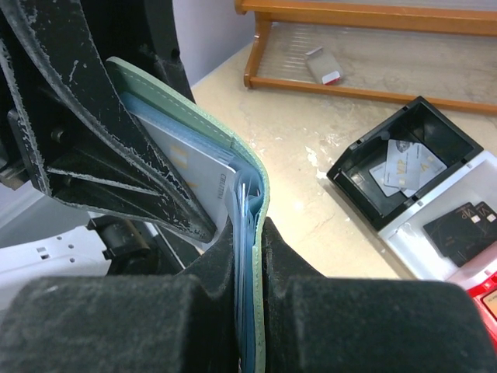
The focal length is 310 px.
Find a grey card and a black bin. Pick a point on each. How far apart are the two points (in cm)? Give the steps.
Grey card: pixel (402, 170), depth ≈ 50.2 cm
Black bin: pixel (418, 122), depth ≈ 49.1 cm
Gap in the image plane ≈ 8.0 cm
Depth gap = 50.2 - 49.1 = 1.1 cm
Total distance = sqrt(gap in the image plane^2 + depth gap^2) = sqrt(8.0^2 + 1.1^2) = 8.1 cm
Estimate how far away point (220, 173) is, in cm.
11.9
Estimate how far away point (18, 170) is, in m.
0.132
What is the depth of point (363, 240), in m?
0.482
